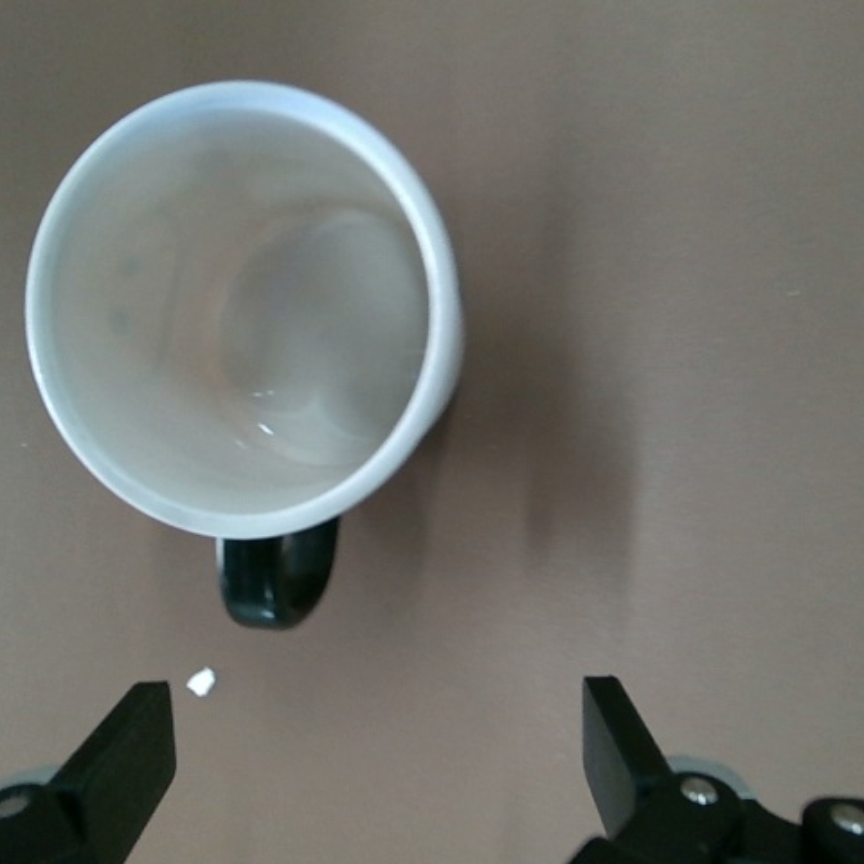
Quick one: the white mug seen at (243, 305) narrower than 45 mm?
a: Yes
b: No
b
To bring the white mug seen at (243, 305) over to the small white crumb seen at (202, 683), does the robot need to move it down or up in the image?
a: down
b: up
a
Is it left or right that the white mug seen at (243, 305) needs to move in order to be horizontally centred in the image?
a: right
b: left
a
